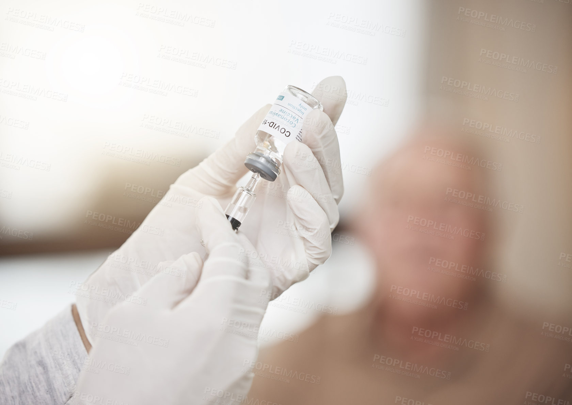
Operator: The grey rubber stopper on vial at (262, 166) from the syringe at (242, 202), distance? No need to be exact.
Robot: roughly 3 cm
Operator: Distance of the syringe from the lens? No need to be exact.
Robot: roughly 20 cm
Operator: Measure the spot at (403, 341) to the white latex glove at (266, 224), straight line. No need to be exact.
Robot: roughly 15 cm
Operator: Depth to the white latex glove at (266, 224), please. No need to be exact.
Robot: roughly 23 cm
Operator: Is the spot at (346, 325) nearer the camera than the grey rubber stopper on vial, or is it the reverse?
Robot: the grey rubber stopper on vial
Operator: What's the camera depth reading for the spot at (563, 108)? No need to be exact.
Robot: roughly 29 cm
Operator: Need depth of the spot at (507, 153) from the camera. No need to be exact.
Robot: roughly 29 cm
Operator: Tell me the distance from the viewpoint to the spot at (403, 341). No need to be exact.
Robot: roughly 28 cm
